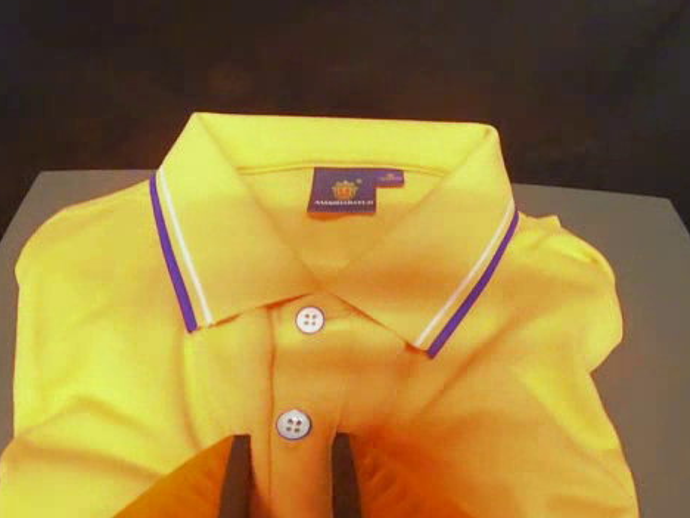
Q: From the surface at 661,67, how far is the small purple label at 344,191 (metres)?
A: 0.712 m.
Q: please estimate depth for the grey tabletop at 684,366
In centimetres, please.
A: 21.3 cm.
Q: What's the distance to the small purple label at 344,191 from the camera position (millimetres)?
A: 224 mm.
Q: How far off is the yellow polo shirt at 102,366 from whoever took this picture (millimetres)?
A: 160 mm.
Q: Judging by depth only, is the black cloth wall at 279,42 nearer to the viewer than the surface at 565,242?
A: No.
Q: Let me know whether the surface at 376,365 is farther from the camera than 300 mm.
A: No.
